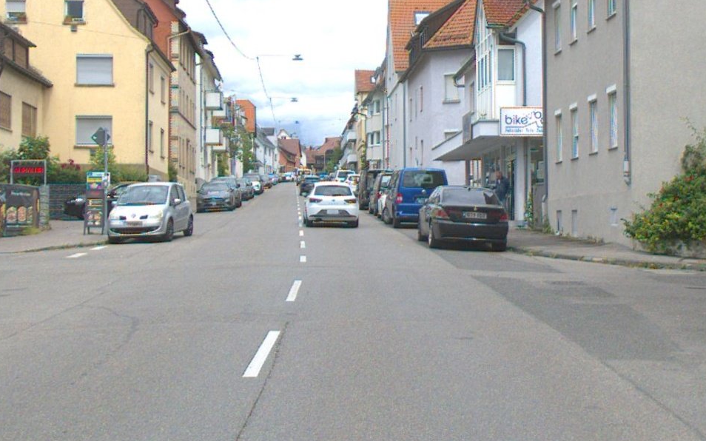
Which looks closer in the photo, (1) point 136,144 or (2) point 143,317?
(2) point 143,317

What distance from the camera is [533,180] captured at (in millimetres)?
41127

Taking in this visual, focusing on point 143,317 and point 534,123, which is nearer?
point 143,317

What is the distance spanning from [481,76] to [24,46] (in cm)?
2317

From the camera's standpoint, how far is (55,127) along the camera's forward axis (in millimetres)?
59434

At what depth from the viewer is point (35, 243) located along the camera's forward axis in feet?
105

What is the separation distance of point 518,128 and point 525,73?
209 centimetres

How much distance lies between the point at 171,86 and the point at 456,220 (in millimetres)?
49984

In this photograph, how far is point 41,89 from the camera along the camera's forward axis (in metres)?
58.8

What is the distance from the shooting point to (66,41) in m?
59.4

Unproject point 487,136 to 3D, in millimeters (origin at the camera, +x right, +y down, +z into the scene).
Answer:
(4723, -2808, 41680)

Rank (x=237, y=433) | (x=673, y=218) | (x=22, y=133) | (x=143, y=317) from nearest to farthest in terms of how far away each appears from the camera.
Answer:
(x=237, y=433) < (x=143, y=317) < (x=673, y=218) < (x=22, y=133)

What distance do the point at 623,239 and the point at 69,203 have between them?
25.8 metres

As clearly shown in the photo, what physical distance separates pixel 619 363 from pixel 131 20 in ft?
179

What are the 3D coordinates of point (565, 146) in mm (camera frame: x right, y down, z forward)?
(5879, -1951, 32878)

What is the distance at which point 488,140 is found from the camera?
141 feet

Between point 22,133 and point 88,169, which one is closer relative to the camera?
point 22,133

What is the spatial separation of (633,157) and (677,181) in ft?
3.79

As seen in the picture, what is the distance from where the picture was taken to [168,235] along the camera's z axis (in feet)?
107

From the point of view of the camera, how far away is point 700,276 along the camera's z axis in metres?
20.6

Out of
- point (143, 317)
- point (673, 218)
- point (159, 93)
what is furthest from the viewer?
point (159, 93)

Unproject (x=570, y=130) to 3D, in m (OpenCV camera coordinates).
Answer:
(5.94, -2.34, 32.31)

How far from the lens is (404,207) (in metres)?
39.6
